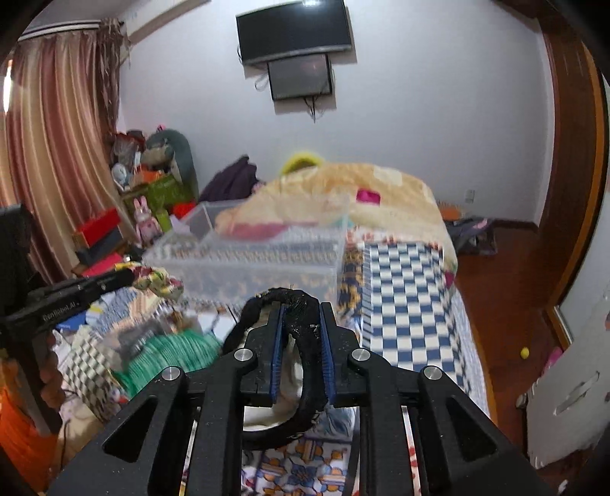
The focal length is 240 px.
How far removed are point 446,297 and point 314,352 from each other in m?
0.239

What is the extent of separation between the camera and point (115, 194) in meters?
1.407

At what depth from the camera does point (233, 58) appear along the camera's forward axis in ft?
3.926

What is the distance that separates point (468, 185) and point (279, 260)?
1.742 metres

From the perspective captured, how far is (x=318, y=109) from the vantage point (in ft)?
4.434

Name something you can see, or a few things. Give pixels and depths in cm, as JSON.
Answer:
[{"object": "green knit cloth", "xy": [172, 351], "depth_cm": 18.3}]

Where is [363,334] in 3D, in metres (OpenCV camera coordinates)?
(0.067, 0.084, 0.228)

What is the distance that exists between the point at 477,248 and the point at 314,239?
1403 mm

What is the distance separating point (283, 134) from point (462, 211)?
4.416ft

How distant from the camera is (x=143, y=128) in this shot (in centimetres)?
157.8

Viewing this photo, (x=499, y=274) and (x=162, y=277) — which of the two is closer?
(x=162, y=277)

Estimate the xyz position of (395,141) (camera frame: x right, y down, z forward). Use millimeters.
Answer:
(655, -747, 1363)

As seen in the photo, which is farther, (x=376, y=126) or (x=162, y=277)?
(x=376, y=126)

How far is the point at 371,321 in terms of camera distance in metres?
0.239

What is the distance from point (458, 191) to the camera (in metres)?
1.430

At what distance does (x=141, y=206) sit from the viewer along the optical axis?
1008mm

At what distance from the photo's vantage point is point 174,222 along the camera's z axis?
3.867 ft

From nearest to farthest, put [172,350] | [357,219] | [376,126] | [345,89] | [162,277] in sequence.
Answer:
1. [172,350]
2. [162,277]
3. [357,219]
4. [345,89]
5. [376,126]
